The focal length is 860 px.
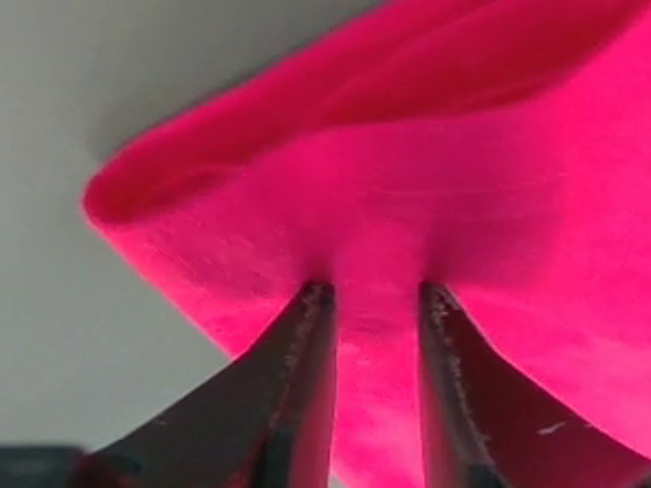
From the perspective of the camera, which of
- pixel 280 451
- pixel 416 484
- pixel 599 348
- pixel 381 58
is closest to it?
pixel 280 451

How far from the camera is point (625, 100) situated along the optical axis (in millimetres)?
126

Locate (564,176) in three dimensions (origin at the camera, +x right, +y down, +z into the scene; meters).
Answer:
(0.038, -0.011, 0.134)

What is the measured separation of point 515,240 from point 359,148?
0.104 ft

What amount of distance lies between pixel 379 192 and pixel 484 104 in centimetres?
2.2

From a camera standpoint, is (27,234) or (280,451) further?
(27,234)

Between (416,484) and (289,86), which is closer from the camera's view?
(289,86)

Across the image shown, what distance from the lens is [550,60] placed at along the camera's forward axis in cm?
12.4

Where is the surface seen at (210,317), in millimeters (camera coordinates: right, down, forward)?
(-20, 13, 153)

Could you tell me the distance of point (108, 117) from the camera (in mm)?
129

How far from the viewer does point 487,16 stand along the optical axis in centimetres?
11.9

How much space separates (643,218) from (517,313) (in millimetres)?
28

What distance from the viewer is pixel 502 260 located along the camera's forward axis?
0.14 m

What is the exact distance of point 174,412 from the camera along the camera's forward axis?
0.09m

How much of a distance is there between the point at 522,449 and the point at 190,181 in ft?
0.24

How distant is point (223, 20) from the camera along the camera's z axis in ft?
0.39

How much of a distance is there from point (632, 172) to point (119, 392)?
0.10m

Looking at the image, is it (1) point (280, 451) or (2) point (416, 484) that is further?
(2) point (416, 484)

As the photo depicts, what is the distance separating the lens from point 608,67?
0.12m

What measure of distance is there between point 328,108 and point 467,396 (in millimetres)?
53

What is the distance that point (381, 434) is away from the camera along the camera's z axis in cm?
17.4

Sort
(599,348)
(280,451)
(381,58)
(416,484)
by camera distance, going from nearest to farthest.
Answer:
1. (280,451)
2. (381,58)
3. (599,348)
4. (416,484)

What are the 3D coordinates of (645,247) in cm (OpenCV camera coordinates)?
(5.4, 0.1, 14.2)
